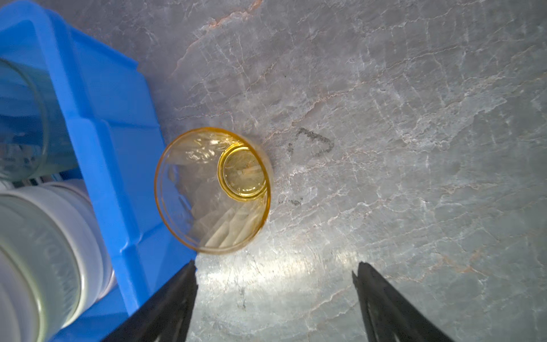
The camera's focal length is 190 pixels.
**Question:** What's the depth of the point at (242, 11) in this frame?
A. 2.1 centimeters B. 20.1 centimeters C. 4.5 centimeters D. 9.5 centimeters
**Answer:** B.

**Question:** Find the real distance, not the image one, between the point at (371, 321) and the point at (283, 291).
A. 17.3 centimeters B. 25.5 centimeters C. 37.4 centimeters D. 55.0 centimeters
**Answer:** A.

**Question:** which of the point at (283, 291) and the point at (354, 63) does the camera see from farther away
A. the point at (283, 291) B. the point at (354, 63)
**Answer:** A.

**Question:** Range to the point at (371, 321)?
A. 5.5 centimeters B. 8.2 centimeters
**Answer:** B.

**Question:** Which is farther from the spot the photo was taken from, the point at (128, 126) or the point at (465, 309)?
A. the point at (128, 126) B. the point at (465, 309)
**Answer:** B.

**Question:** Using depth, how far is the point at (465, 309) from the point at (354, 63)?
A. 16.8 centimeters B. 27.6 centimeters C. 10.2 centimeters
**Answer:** B.

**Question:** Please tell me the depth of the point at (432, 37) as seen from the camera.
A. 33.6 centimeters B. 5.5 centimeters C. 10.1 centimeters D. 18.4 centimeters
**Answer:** D.

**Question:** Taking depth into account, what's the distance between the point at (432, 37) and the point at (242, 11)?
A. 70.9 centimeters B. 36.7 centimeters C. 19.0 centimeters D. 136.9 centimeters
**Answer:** C.

